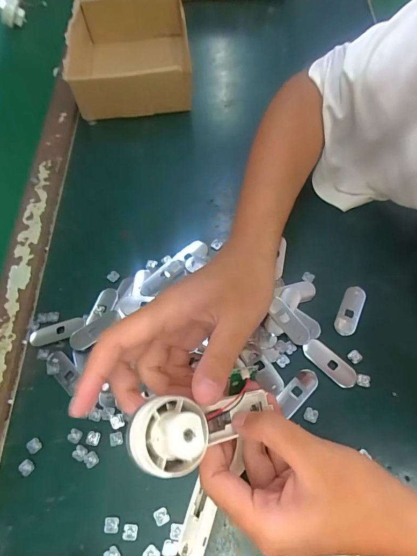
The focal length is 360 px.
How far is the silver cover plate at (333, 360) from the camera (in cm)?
30.1
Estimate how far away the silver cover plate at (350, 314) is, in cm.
32.3
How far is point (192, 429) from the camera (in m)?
0.189
